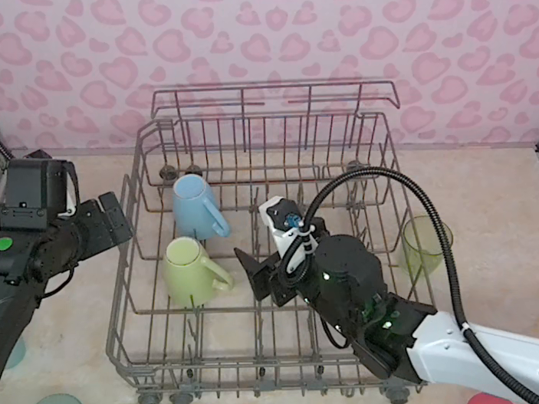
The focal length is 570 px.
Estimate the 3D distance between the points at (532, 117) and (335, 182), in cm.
77.4
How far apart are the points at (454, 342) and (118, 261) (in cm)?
50.1
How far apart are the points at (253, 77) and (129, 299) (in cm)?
49.5
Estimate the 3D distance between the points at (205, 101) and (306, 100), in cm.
24.1
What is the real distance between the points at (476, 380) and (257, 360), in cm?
40.3
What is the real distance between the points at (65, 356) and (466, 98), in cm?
90.6
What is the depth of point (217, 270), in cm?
90.7
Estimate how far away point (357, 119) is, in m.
1.070
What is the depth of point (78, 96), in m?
1.156
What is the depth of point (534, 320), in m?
0.978
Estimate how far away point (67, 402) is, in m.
0.780
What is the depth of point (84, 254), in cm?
71.3
